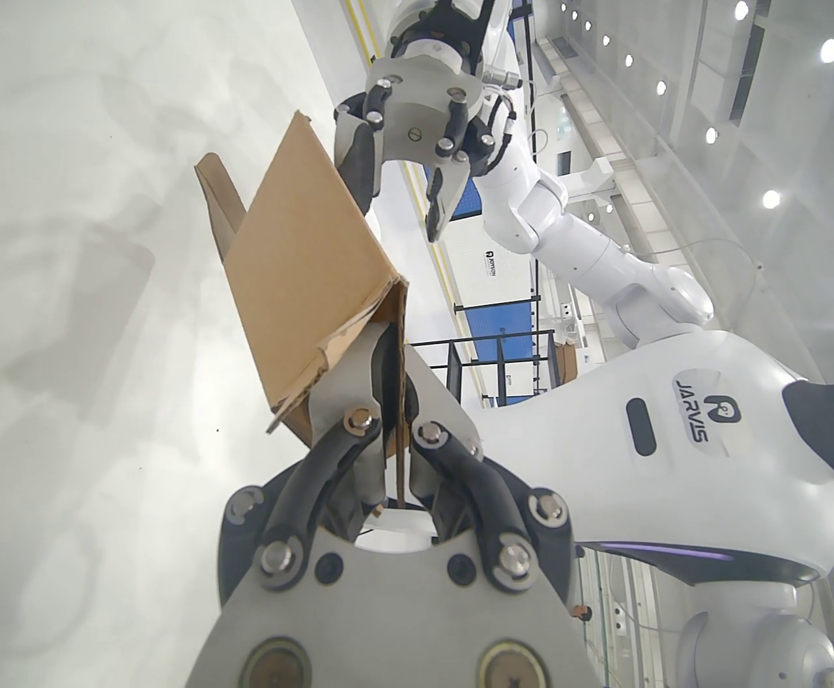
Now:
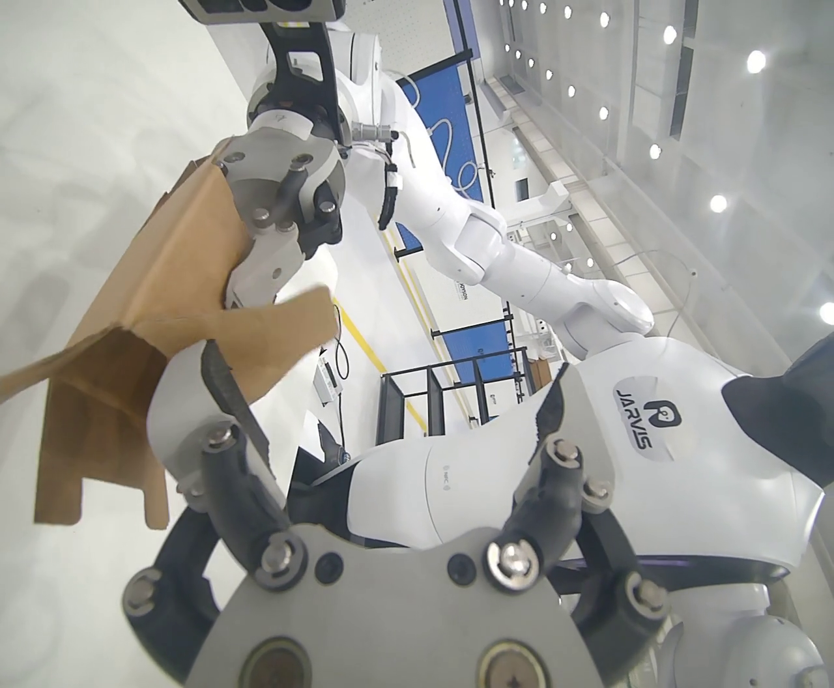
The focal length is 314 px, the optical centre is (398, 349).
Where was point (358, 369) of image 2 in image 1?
hidden
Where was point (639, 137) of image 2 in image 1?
[696, 118]
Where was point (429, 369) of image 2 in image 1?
[450, 343]
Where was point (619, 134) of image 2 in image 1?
[675, 113]
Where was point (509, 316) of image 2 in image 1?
[537, 297]
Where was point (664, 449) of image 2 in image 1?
[720, 445]
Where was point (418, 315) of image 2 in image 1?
[443, 288]
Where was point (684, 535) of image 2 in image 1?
[727, 530]
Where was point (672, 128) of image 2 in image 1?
[732, 112]
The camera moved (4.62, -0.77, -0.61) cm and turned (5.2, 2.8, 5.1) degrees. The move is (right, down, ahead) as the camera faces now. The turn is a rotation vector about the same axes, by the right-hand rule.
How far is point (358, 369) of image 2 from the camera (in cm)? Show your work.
In image 1: hidden, so can't triangulate
Depth by eye ≈ 213.4 cm
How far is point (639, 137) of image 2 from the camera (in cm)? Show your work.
In image 1: (696, 118)
Lens distortion: too large to triangulate
Depth by eye ≈ 378.4 cm
